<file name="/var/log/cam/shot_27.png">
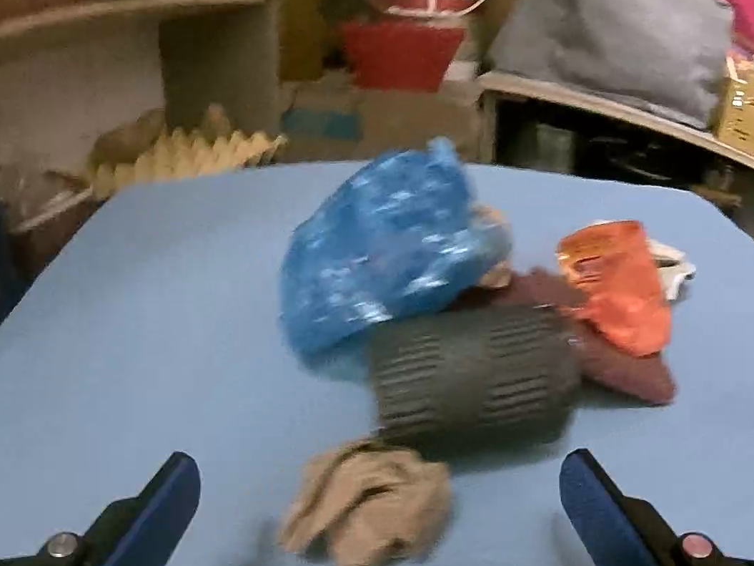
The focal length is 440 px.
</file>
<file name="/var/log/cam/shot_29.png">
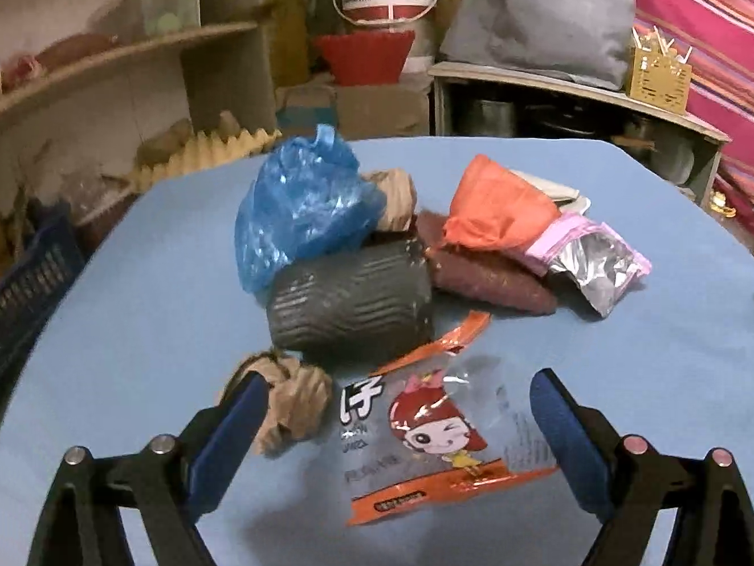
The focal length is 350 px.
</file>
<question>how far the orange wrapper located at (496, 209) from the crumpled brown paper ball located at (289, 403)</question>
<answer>0.148 m</answer>
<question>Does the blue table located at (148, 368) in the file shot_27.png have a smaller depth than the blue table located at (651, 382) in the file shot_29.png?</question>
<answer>no</answer>
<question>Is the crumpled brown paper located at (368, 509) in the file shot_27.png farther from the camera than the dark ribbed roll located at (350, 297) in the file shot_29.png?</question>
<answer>no</answer>
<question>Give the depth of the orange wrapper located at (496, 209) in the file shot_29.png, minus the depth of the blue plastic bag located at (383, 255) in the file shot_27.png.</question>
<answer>0.033 m</answer>
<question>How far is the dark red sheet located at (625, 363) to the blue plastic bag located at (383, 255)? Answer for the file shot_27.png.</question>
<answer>0.117 m</answer>
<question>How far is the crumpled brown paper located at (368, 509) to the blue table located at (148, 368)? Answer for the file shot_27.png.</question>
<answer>0.147 m</answer>
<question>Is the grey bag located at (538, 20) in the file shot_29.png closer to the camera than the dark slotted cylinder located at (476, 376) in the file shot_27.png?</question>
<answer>no</answer>
